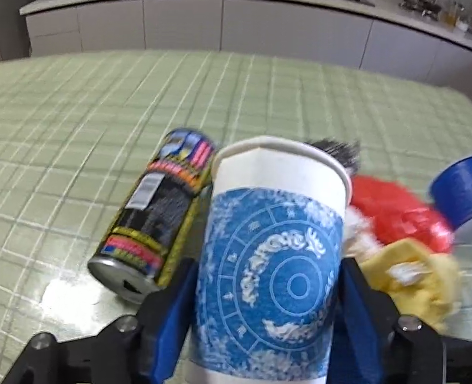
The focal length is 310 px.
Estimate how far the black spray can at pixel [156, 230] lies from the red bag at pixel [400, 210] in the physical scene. Close to 164 mm.
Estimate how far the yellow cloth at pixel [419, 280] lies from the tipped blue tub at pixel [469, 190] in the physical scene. Close to 111 mm.
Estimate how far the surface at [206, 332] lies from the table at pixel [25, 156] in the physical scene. Close to 331 mm.
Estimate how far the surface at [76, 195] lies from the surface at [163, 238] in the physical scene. Close to 134 mm.
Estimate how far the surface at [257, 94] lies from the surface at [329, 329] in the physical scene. Close to 346 mm.
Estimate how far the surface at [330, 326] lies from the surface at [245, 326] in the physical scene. Close to 33 mm.
